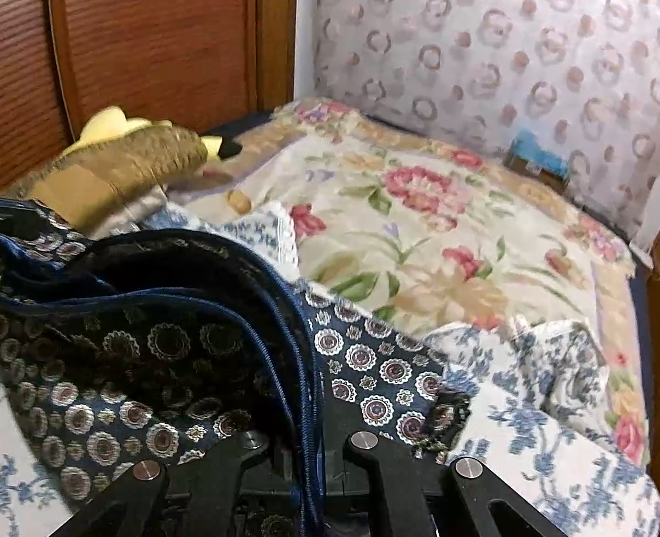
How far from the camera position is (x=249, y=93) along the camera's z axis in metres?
1.20

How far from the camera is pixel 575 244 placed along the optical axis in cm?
86.8

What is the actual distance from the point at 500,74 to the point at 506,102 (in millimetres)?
156

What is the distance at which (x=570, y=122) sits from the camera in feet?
4.21

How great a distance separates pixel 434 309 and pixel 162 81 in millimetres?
1023

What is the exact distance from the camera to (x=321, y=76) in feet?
6.41

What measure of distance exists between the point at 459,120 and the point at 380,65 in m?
0.55

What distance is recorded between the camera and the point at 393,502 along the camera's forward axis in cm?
5.9

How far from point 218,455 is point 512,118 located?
1914mm

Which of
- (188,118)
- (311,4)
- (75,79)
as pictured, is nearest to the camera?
(75,79)

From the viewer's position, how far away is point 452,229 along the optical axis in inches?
33.17

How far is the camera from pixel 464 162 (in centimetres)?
113.2

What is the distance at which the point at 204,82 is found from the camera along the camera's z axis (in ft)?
3.31

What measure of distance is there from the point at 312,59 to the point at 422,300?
1890 mm

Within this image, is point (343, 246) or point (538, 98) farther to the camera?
point (538, 98)

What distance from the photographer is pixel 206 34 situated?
899mm

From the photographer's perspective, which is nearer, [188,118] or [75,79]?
[75,79]

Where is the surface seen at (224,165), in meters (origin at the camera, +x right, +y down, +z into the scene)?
(-0.302, -0.303, 0.927)

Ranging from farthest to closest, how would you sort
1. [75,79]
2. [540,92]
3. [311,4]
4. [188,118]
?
[311,4]
[540,92]
[188,118]
[75,79]

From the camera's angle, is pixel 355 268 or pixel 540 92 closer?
pixel 355 268

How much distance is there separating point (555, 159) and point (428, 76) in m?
0.81

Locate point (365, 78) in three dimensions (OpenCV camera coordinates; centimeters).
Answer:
(22.2, -114.3, 181.3)

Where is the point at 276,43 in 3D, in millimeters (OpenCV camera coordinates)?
(-234, -1056, 1324)
